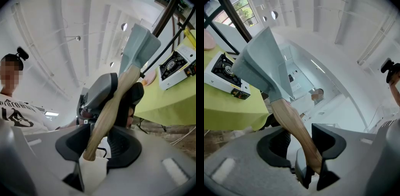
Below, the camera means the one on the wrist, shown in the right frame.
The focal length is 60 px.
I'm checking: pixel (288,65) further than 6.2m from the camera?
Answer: Nope.
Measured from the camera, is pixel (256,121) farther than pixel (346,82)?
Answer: Nope.
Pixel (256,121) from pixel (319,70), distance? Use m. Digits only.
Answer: 3.73
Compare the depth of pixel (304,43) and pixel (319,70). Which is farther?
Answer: pixel (319,70)
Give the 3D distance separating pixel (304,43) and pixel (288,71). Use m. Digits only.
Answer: 2.30
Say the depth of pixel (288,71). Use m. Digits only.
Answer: 3.76
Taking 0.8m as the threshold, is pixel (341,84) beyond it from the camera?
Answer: Yep.
